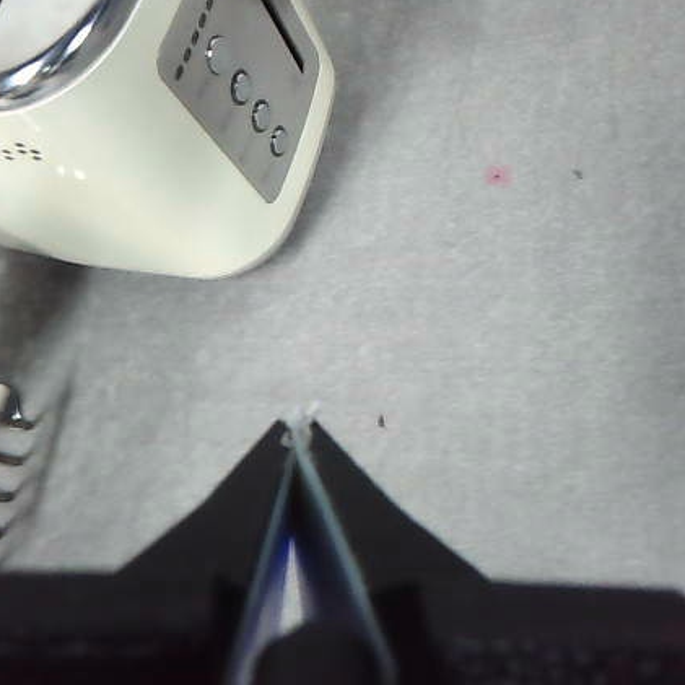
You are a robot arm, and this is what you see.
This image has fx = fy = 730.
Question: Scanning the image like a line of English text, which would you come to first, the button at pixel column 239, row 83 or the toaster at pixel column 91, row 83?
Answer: The toaster

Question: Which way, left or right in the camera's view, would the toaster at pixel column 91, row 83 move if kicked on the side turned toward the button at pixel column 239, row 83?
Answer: Left

